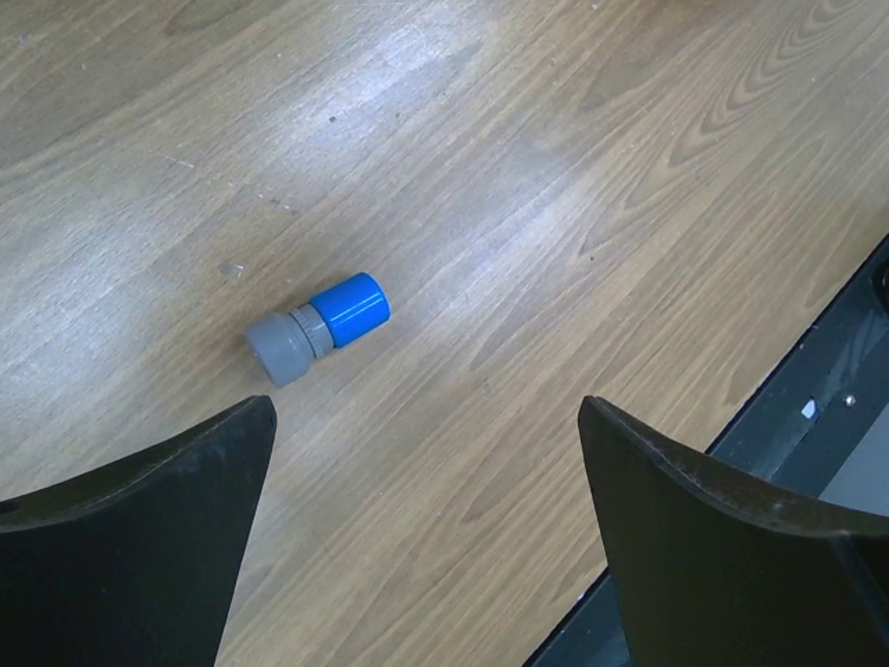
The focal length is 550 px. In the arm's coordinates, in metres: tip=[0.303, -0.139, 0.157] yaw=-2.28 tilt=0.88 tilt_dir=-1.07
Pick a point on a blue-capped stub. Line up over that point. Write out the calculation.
Blue-capped stub: at (353, 306)
Spot straight below the gripper: (327, 358)
Error right in the image ≈ 0.008 m
Error up in the image ≈ 0.026 m
Image right, in the arm's axes = (cos(yaw), sin(yaw)) = (cos(-2.28), sin(-2.28)) = (-0.651, -0.759)
Image up, in the arm's axes = (-sin(yaw), cos(yaw)) = (0.759, -0.651)
Move = error right · image right + error up · image up = 0.008 · (-0.651, -0.759) + 0.026 · (0.759, -0.651) = (0.015, -0.023) m
Goal = tip + move = (0.303, -0.139) + (0.015, -0.023) = (0.318, -0.162) m
Distance to move = √(0.015² + (-0.023)²) = 0.027 m
Lined up already (within 0.02 m)? 0.027 ≥ 0.02, so no
